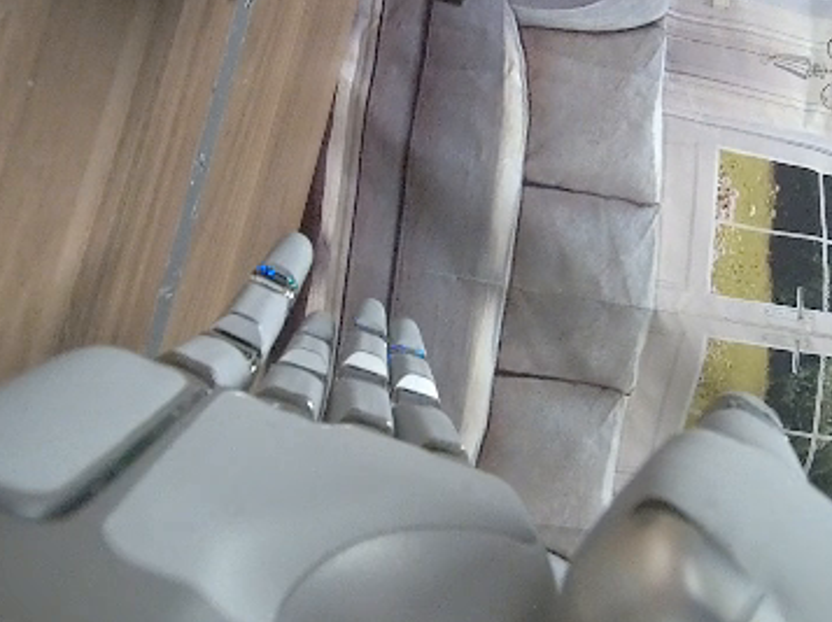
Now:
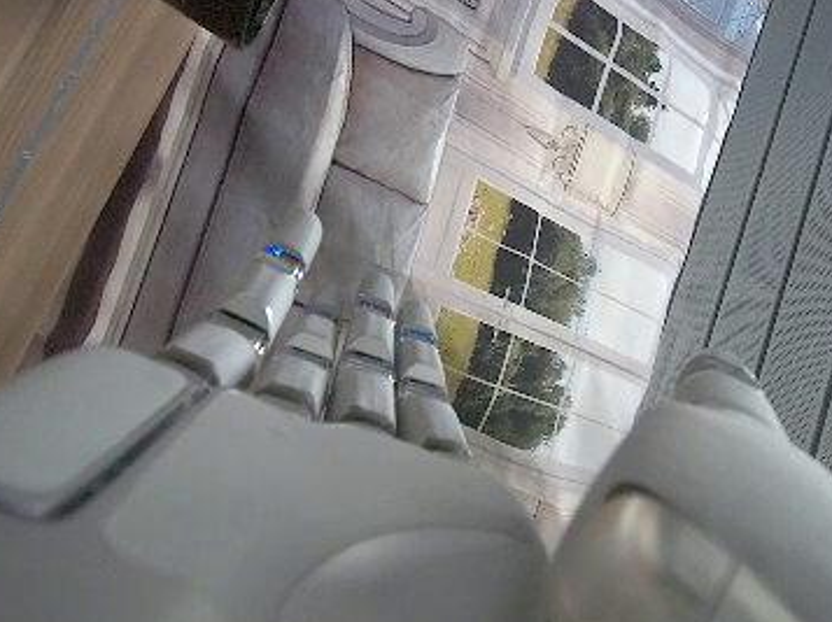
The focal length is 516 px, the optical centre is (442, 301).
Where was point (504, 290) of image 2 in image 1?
[794, 294]
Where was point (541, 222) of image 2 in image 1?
[824, 183]
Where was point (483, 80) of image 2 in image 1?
[696, 15]
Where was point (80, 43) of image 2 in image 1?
[208, 109]
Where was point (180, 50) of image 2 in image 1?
[326, 98]
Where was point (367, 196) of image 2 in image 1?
[576, 215]
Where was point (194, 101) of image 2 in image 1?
[350, 158]
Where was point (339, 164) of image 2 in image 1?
[532, 183]
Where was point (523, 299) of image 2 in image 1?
[825, 301]
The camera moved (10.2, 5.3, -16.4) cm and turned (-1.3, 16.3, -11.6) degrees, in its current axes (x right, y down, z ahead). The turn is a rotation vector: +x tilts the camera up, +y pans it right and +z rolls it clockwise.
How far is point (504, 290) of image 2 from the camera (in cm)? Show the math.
In image 1: (794, 294)
Lens distortion: small
Without the rotation = (794, 294) rotated by (1.3, -16.3, 11.6) degrees = (607, 332)
Disparity in x = 607 - 504 = 103 px
Pixels from centre = 607 - 442 = 165 px
Depth = (focal length × move right - pixels from centre × move ahead) / disparity = (516 × 10.2 - 165 × (-16.4)) / 103 = (5263.2 - (-2706)) / 103 = 7969.2 / 103 = 77.4 cm
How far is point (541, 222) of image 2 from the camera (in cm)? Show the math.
In image 1: (824, 183)
Lens distortion: small, but non-square pixels can throw off triangulation
Depth ≈ 82.5 cm
